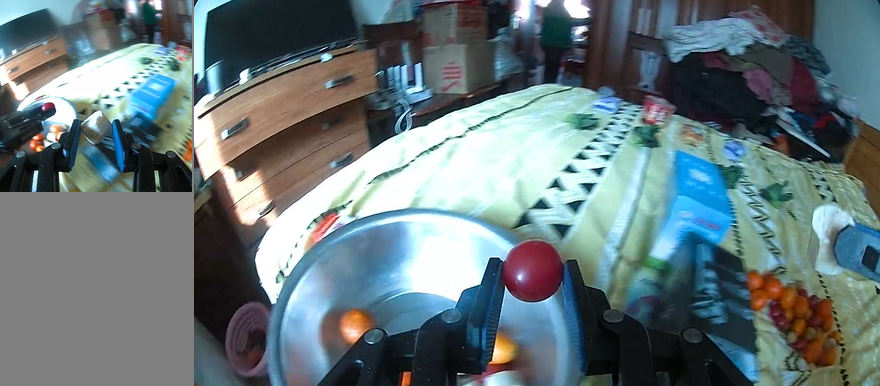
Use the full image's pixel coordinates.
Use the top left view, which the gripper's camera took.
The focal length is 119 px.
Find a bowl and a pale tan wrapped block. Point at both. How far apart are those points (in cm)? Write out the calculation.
Bowl: at (69, 107), depth ≈ 41.7 cm
Pale tan wrapped block: at (96, 129), depth ≈ 11.3 cm
Gap across the image ≈ 9.2 cm
Depth gap = 41.7 − 11.3 = 30.4 cm
Straight-line distance = √(gap across the image² + depth gap²) = √(9.2² + 30.4²) = 31.8 cm
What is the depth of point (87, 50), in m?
1.625
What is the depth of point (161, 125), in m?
0.360
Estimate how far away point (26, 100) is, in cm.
66.1
